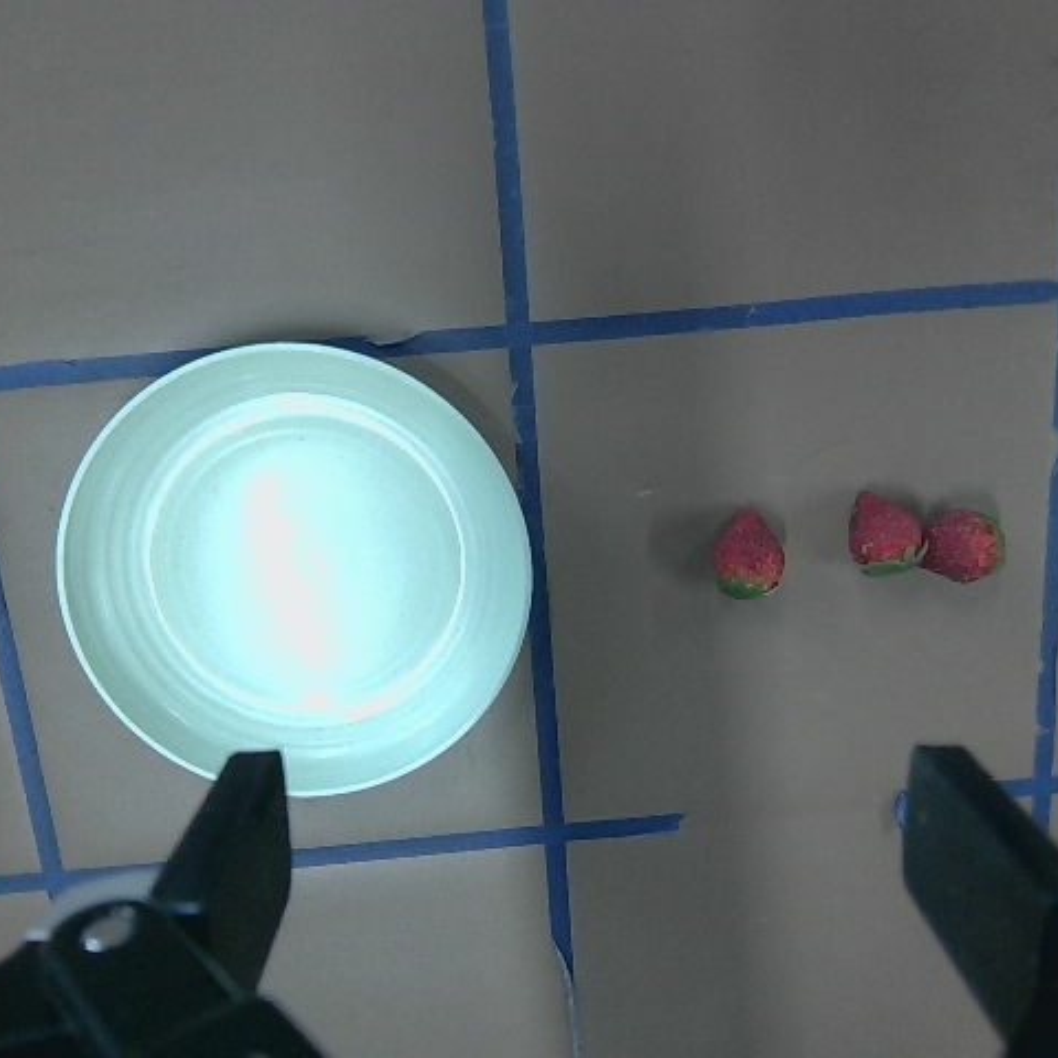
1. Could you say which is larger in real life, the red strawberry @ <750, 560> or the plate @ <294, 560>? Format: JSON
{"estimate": "plate"}
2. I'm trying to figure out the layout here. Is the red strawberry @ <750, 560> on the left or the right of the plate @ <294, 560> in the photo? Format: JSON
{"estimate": "right"}
